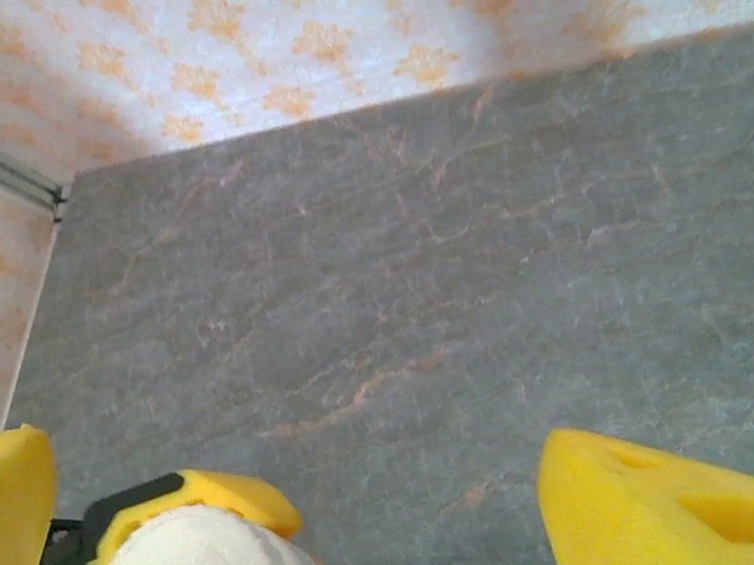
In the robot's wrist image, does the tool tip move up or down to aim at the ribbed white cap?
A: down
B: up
A
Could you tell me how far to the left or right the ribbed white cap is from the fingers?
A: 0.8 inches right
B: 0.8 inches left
B
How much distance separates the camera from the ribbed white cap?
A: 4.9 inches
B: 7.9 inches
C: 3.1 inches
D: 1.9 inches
A
